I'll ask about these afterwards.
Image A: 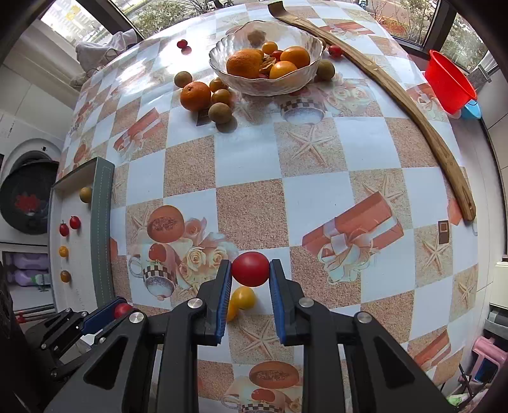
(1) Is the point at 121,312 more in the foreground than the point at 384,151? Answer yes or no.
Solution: yes
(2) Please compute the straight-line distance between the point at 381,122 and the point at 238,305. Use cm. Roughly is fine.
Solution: 24 cm
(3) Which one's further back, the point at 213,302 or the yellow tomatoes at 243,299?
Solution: the yellow tomatoes at 243,299
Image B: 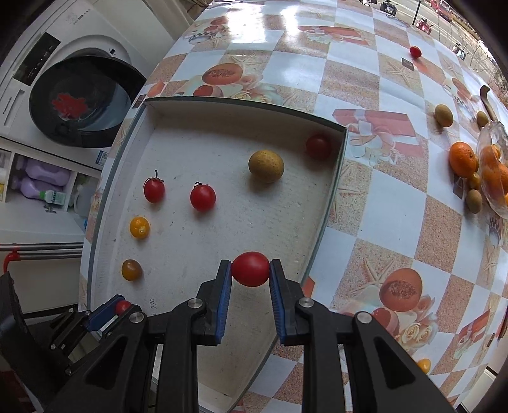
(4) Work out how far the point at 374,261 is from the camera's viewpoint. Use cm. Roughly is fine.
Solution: 14 cm
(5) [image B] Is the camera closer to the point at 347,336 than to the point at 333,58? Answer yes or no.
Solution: yes
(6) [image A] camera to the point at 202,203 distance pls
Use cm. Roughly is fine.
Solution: 20 cm
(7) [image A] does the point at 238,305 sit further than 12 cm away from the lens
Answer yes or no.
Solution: yes
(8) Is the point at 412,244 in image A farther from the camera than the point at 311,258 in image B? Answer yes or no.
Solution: yes
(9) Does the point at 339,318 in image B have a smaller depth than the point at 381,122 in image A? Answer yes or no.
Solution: yes
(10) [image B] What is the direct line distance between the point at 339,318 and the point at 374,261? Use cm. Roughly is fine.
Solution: 9 cm
